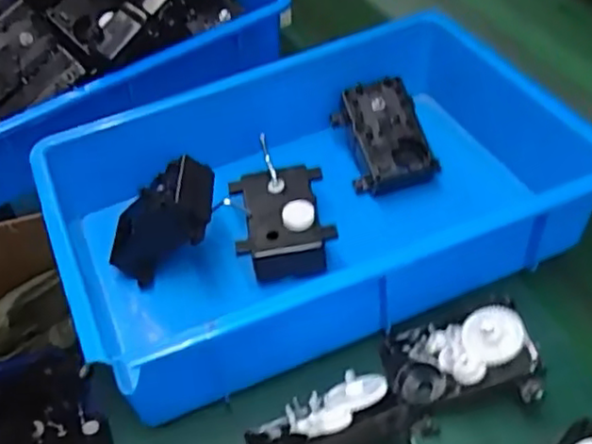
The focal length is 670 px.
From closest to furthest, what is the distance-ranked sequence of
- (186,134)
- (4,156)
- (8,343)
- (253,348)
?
(253,348), (186,134), (4,156), (8,343)

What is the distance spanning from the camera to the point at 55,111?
63.2cm

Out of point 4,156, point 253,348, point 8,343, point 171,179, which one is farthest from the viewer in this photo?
point 8,343

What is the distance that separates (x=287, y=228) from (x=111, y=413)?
0.746 meters

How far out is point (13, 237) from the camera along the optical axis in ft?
3.682

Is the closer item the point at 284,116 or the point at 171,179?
the point at 171,179

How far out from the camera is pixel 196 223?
529 millimetres

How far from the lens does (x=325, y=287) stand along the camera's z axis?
444 mm

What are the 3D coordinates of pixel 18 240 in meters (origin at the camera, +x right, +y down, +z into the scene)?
(-0.475, 0.032, 1.125)

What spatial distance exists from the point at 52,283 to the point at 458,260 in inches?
34.07

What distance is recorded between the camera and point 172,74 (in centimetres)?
67.5

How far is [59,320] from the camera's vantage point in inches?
47.28

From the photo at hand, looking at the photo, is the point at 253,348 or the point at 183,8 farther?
the point at 183,8

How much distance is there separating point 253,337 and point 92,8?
41.6cm

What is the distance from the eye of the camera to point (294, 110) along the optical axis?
25.91 inches

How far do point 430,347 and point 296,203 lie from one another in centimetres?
15.9

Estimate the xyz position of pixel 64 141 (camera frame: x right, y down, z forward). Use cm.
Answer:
(-20.6, -7.2, 58.9)

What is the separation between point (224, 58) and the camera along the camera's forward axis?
701 mm

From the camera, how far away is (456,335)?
0.479m

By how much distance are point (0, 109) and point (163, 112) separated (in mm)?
172

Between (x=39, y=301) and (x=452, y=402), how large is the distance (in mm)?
876

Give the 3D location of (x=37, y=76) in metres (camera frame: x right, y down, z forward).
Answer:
(-0.256, -0.144, 0.650)

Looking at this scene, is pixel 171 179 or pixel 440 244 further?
pixel 171 179
